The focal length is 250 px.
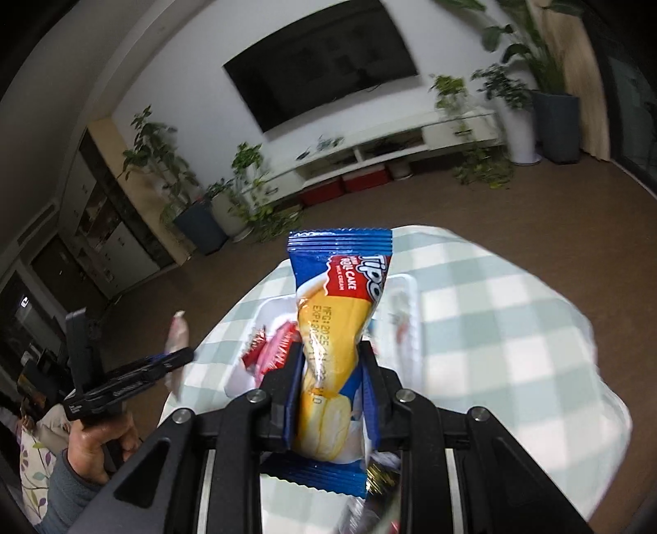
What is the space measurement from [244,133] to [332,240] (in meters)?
2.217

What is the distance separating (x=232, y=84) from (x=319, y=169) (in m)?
1.106

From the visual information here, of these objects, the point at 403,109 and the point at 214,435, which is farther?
the point at 403,109

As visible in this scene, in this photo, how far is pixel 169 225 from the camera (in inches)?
94.81

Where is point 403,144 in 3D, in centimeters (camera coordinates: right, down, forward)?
(54.1, -103.1, 158.7)

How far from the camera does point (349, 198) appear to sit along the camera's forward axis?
187.3 centimetres

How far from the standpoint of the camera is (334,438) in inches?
3.27

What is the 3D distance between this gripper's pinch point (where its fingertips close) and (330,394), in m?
0.043

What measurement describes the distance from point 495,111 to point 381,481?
1945mm

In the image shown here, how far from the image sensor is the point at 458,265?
35.2 cm

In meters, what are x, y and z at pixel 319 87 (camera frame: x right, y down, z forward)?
(-0.075, -1.484, 1.469)

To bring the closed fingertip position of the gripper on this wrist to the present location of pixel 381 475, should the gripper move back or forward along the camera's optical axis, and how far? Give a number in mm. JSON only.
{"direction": "forward", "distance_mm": 48}

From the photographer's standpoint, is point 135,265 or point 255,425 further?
point 135,265

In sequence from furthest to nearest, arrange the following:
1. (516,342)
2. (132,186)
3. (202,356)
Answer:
(132,186)
(202,356)
(516,342)

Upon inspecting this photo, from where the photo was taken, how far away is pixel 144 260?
280.4cm

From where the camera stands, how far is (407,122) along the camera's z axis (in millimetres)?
1423

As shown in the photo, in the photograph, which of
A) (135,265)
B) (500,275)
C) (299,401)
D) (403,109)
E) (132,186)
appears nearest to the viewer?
(299,401)

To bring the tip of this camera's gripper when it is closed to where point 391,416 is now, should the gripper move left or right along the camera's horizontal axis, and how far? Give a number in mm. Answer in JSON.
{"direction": "right", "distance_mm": 19}

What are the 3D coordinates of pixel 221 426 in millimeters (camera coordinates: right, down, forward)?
(-32, 42, 62)

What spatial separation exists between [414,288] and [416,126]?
4.901 feet

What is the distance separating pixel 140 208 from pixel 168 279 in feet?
3.056

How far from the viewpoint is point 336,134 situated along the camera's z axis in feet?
5.760

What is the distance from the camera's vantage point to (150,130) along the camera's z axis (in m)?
1.531

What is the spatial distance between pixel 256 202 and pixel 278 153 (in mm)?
481

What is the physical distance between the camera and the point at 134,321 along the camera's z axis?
2305 mm

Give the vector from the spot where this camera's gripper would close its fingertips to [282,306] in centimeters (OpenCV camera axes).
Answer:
(-8.4, 0.2, 31.7)

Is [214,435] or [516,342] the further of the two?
[516,342]
